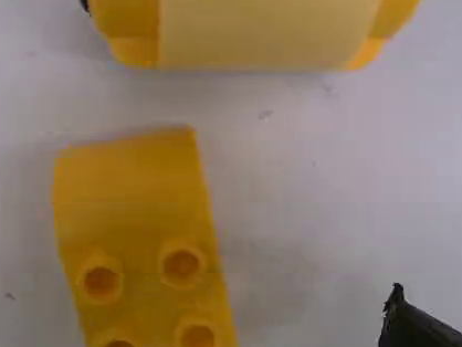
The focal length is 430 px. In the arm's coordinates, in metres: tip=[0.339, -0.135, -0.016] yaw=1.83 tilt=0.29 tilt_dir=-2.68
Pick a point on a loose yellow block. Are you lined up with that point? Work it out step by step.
Loose yellow block: pixel (144, 260)
Going straight down, the gripper lands at: (171, 327)
Gap right in the image ≈ -0.005 m
Gap up in the image ≈ 0.017 m
Image right, in the arm's axes = (cos(yaw), sin(yaw)) = (cos(1.83), sin(1.83)) = (-0.256, 0.967)
Image up, in the arm's axes = (-sin(yaw), cos(yaw)) = (-0.967, -0.256)
Move = gap right × image right + gap up × image up = -0.005 × (-0.256, 0.967) + 0.017 × (-0.967, -0.256) = (-0.015, -0.009) m
Goal = tip + move = (0.339, -0.135) + (-0.015, -0.009) = (0.324, -0.144) m
Distance to move = √((-0.015)² + (-0.009)²) = 0.017 m
Lined up (within 0.02 m)? 0.017 < 0.02, so yes
